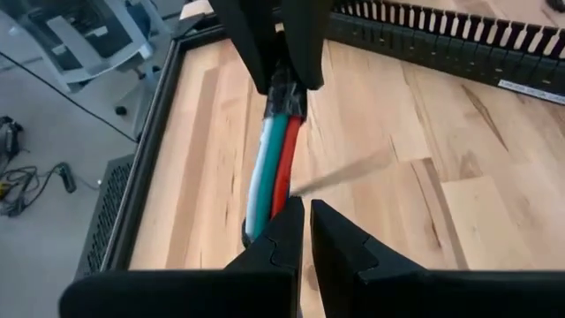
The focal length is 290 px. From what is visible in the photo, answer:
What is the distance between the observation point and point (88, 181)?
65.56 inches

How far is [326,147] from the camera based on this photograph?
34.8cm

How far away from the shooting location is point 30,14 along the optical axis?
1167 mm

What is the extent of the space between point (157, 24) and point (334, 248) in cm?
173.4

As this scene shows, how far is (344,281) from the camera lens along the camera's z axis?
70 millimetres

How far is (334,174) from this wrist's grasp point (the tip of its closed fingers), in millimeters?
222

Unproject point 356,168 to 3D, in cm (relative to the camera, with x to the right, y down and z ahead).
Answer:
(8.0, 0.7, 32.2)

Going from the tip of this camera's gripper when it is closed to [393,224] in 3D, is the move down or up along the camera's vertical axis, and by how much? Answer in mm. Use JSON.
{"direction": "down", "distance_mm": 43}

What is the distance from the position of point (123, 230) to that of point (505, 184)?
1.397 feet

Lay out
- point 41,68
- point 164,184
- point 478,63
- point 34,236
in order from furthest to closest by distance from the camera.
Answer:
point 41,68 > point 34,236 > point 164,184 > point 478,63

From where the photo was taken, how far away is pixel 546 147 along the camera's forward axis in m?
0.276

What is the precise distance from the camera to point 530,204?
0.835 feet

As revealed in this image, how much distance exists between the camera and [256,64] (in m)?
0.102

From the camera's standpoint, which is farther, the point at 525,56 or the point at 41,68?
the point at 41,68

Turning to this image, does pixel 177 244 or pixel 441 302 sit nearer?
pixel 441 302

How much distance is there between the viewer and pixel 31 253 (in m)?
1.511

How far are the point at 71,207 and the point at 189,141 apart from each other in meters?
1.612

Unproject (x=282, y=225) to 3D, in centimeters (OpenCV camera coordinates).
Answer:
(-0.1, 1.8, 7.9)

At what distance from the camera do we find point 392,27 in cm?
36.3

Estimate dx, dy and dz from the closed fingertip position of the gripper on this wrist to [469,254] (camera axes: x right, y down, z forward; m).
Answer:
(0.152, 0.062, 0.139)

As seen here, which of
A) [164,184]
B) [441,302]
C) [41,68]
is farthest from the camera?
[41,68]

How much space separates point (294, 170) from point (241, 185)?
0.069m

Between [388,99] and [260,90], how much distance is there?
0.955ft

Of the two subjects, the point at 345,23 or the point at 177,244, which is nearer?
the point at 177,244

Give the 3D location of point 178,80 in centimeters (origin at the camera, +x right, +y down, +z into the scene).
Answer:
(-18.8, -14.4, 50.6)

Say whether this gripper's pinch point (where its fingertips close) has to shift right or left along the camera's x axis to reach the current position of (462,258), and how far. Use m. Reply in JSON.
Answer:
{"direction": "right", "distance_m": 0.146}

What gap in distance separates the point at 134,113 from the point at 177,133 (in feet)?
5.394
